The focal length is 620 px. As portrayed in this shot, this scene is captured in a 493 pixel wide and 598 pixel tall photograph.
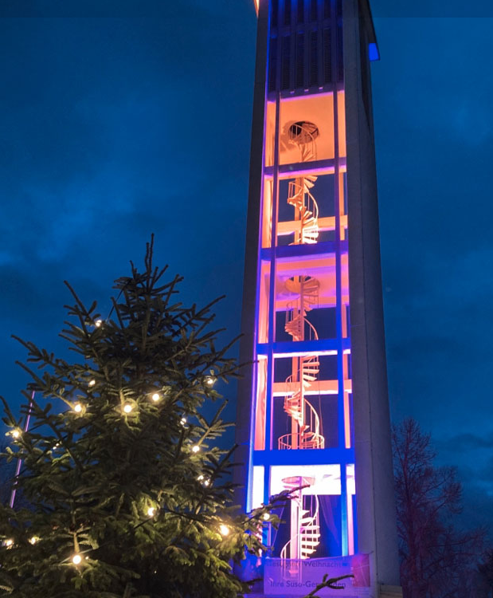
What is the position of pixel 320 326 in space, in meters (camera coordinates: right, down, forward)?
(3.76, 1.39, 31.26)

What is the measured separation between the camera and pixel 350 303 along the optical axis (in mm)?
15602

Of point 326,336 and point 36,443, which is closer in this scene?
point 36,443

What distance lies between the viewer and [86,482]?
6254mm

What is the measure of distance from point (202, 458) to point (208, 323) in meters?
1.62

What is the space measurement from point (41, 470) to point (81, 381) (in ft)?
3.56

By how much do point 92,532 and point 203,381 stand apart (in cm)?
208

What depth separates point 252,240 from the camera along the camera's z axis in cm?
1699

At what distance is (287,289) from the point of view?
18.5 metres

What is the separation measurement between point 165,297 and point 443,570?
17.3m

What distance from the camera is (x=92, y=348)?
6896 mm

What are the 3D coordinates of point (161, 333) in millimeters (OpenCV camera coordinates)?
(-963, 391, 7003)

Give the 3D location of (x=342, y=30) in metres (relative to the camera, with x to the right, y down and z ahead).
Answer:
(2.98, -8.34, 19.11)

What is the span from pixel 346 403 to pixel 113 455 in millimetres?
11524

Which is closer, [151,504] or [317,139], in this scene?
[151,504]

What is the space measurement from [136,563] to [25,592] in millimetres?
1105

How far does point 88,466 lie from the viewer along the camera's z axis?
6.30m

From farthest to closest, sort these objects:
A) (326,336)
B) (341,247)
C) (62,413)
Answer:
(326,336), (341,247), (62,413)

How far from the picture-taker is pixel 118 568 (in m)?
5.86

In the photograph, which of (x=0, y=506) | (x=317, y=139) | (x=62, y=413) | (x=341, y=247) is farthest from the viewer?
(x=317, y=139)

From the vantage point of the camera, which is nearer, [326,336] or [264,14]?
[264,14]

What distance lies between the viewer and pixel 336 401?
2860 centimetres

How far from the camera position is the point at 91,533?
231 inches
